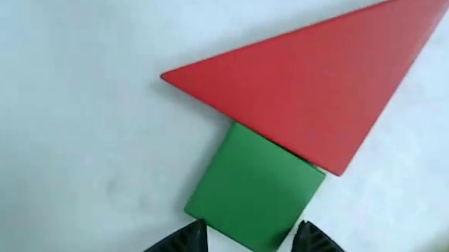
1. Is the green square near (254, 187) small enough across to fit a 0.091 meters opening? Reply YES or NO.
YES
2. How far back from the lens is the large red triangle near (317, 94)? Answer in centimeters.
Close to 11.9 centimeters.
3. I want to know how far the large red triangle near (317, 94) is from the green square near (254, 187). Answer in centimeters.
Best guess: 3.8 centimeters.
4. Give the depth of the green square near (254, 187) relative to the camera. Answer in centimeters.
Somewhere near 12.5 centimeters.
